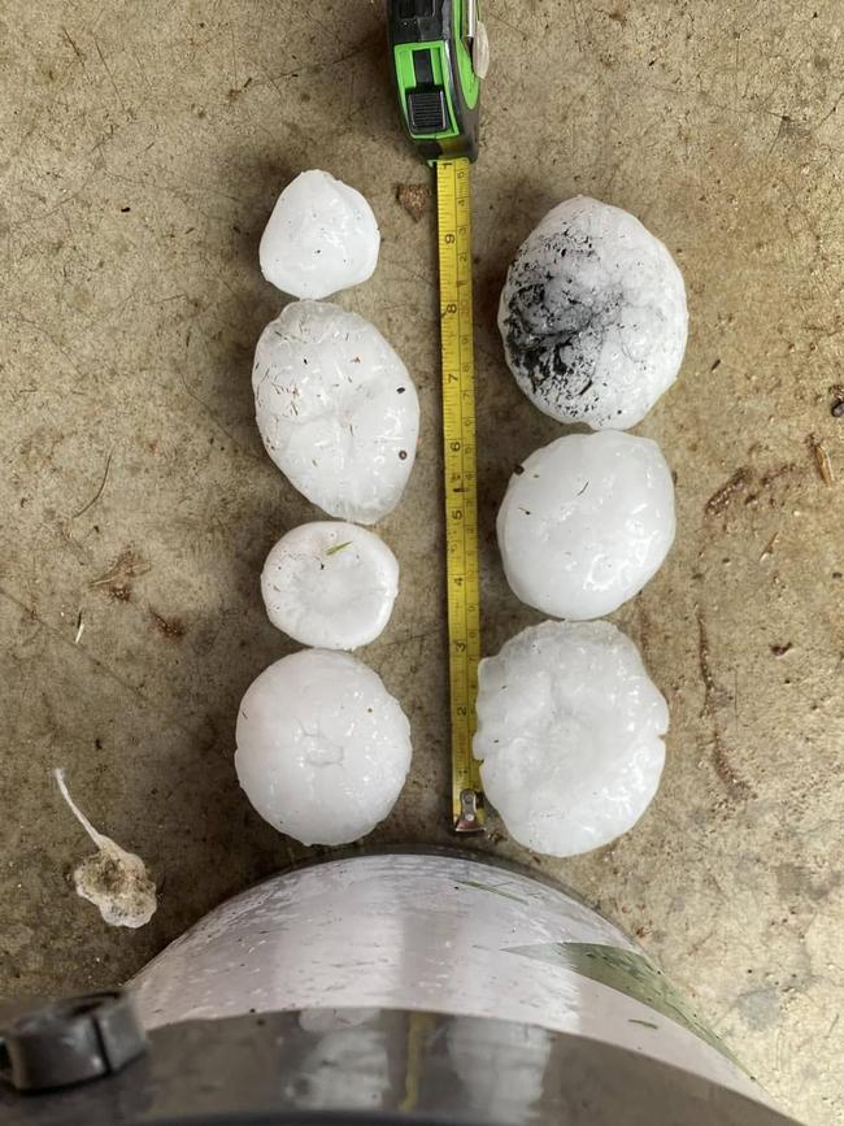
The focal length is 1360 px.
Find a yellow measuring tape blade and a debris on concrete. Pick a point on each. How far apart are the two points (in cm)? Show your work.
Yellow measuring tape blade: pixel (457, 482), depth ≈ 53.3 cm
Debris on concrete: pixel (112, 874), depth ≈ 54.1 cm
Difference across the image ≈ 20.7 cm
Depth difference = 54.1 − 53.3 = 0.8 cm
Distance = √(difference across the image² + depth difference²) = √(20.7² + 0.8²) = 20.7 cm
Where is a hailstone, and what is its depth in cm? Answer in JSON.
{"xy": [592, 316], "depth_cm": 49.0}
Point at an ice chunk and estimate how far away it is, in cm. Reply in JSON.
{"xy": [570, 734], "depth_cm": 49.2}
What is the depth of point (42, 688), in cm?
54.3
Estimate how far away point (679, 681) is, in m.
0.531
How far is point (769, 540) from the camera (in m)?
0.526
